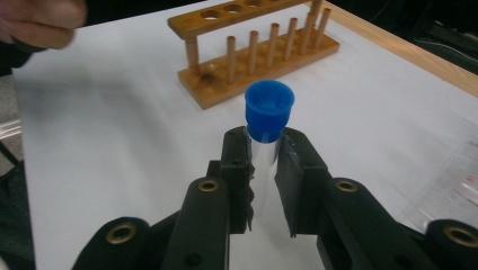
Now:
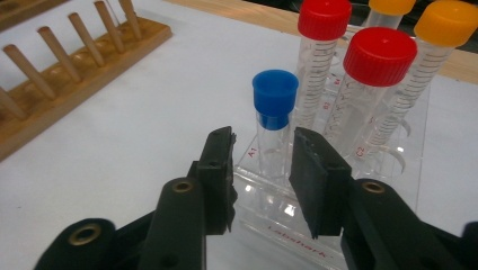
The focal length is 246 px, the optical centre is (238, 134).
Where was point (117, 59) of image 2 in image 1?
[297, 58]
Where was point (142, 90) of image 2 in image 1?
[312, 90]
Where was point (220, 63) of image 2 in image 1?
[380, 89]
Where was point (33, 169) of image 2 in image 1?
[230, 122]
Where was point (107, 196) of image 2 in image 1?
hidden
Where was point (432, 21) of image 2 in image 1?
out of view
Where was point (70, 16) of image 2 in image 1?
[290, 19]
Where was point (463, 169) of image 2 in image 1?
out of view
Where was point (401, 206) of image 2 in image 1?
on the gripper
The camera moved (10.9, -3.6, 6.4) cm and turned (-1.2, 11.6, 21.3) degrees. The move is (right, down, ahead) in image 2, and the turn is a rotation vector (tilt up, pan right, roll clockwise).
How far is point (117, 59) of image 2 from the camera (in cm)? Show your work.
Match in image 1: (297, 58)
Lens distortion: small
Corrected for the turn = (297, 58) rotated by (1.2, -11.6, -21.3) degrees = (215, 47)
Parallax in x = 215 - 117 = 98 px
Pixels from centre = 215 - 238 = -23 px
Depth = (focal length * move right - pixels from centre * move ahead) / parallax = (246 * 10.9 - (-23) * 6.4) / 98 = (2681.4 - (-147.2)) / 98 = 2828.6 / 98 = 28.9 cm
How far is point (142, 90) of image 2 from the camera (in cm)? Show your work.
Match in image 1: (312, 90)
Lens distortion: small
Corrected for the turn = (312, 90) rotated by (1.2, -11.6, -21.3) degrees = (240, 72)
Parallax in x = 240 - 142 = 98 px
Pixels from centre = 240 - 238 = 2 px
Depth = (focal length * move right - pixels from centre * move ahead) / parallax = (246 * 10.9 - 2 * 6.4) / 98 = (2681.4 - 12.8) / 98 = 2668.6 / 98 = 27.2 cm
